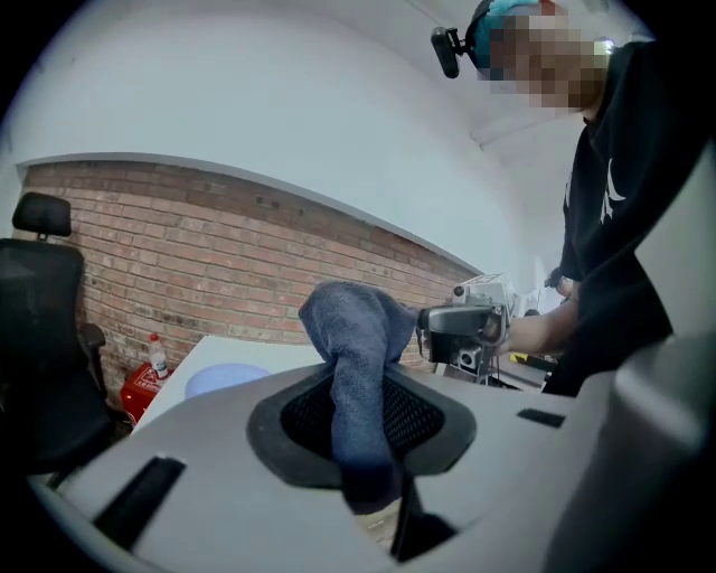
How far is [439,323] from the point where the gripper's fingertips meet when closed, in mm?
108

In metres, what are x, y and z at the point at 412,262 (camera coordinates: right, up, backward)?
(0.354, 0.137, -1.066)

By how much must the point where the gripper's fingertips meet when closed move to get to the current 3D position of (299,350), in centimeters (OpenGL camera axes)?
(-27.6, -25.6, -61.0)

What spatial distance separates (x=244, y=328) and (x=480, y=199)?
6.406 feet

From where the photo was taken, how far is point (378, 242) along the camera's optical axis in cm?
93.6

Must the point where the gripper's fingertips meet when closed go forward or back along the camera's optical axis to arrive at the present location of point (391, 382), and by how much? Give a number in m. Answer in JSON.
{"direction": "back", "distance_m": 0.025}

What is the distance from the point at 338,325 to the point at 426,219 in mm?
989

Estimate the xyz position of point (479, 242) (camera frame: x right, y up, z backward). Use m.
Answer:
(1.025, 0.348, -1.226)

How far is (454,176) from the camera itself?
1035mm

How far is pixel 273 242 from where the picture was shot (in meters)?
0.691

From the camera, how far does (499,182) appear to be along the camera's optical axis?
1.482 meters

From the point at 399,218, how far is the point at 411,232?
9.9 centimetres

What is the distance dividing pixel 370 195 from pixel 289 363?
80.7cm

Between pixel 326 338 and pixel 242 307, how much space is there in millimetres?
730

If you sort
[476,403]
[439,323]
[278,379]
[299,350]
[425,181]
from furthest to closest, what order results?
[425,181], [299,350], [439,323], [278,379], [476,403]

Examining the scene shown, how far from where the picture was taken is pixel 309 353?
728mm

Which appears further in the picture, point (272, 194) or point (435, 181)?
point (435, 181)

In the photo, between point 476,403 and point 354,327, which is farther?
point 354,327

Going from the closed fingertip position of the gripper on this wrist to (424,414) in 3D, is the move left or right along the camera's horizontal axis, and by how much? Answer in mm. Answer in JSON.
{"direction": "right", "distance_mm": 22}

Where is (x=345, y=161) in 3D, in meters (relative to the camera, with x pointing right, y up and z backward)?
(-0.057, 0.545, -0.658)

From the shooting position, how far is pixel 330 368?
0.309 ft

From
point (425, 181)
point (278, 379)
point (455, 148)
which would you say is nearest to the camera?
point (278, 379)

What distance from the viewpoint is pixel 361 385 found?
8.5 centimetres

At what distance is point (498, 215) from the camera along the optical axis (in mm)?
1435

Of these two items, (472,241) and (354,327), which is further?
(472,241)

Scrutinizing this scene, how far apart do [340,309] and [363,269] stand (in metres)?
0.806

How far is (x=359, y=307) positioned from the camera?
10.7cm
